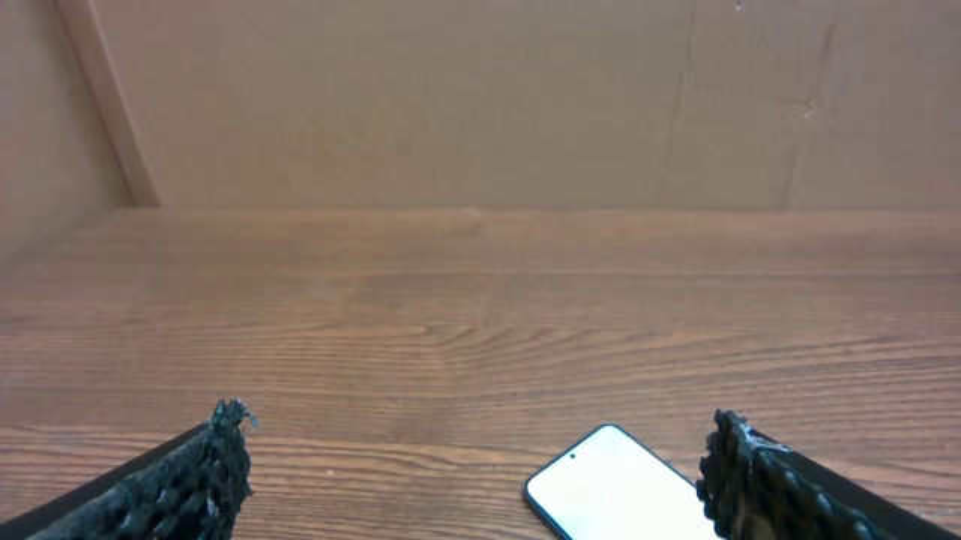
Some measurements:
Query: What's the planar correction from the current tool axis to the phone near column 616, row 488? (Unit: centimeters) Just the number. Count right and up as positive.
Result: 7.4, -15.0
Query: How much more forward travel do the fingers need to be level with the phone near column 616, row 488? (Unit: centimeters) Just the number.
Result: 11.4
